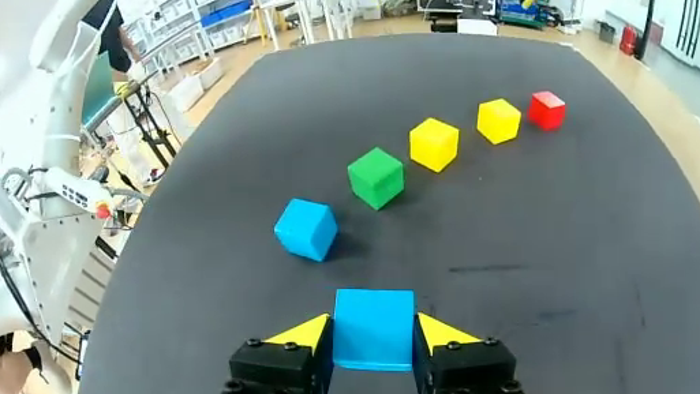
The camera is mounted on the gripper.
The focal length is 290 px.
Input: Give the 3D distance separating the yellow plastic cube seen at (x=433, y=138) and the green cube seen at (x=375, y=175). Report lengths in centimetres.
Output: Looks like 6.0 centimetres.
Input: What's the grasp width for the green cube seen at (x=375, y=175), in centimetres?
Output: It's about 4.1 centimetres across.
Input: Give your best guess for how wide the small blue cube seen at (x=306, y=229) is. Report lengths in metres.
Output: Looks like 0.040 metres.
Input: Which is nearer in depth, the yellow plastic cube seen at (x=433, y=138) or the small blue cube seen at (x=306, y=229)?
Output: The nearer one is the small blue cube.
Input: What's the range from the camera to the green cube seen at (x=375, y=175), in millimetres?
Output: Roughly 208 millimetres from the viewpoint.
